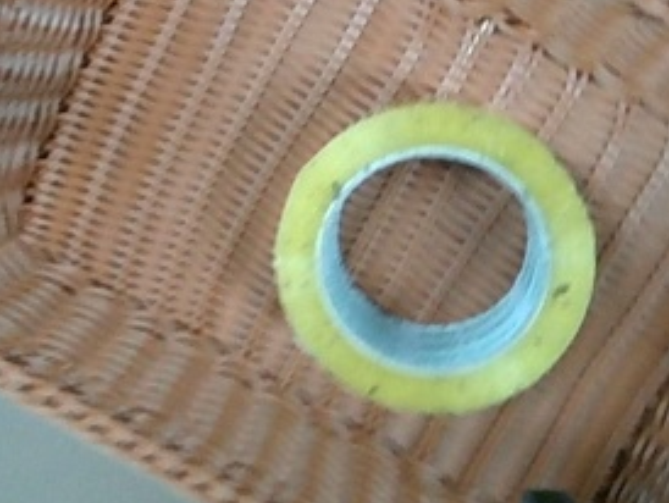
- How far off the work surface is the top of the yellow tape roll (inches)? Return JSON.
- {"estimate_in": 2.3}
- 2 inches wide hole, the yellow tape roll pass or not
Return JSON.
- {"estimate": false}
